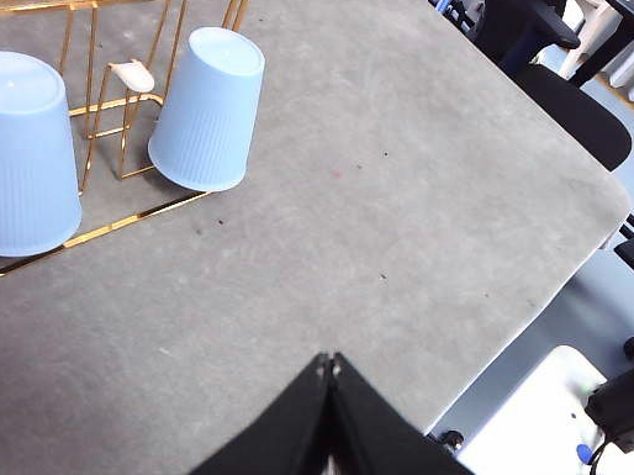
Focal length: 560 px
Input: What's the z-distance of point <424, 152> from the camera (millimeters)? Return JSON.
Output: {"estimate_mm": 706}
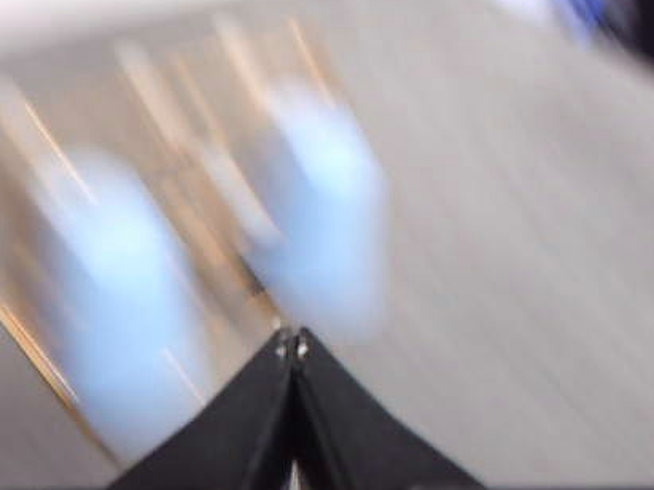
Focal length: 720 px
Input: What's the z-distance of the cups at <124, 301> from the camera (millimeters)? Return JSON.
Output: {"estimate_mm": 378}
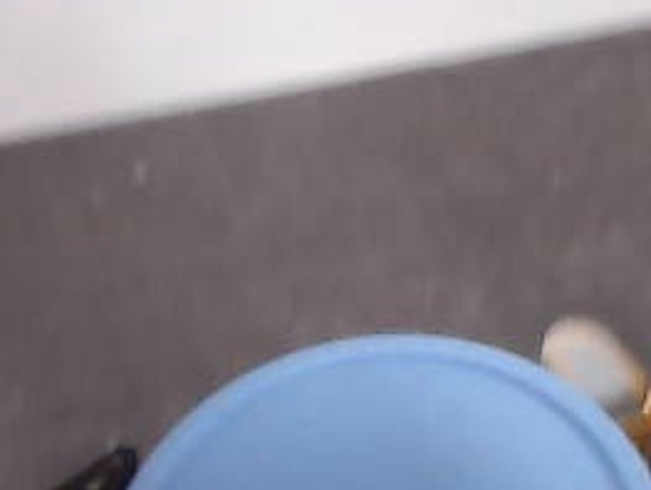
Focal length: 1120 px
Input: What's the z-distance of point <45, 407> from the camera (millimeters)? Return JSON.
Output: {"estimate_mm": 468}
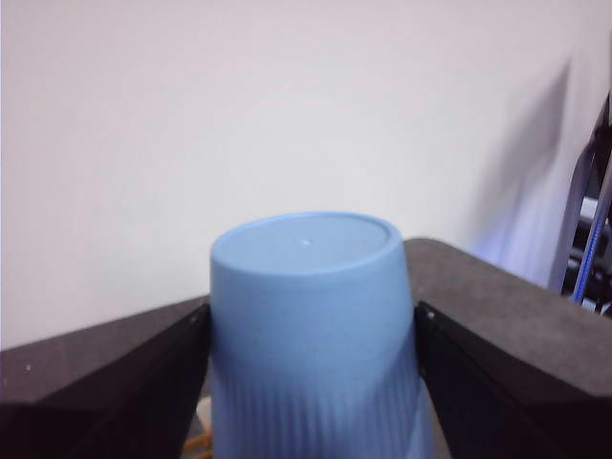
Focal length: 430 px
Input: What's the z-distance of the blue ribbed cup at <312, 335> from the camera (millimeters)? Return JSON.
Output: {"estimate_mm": 105}
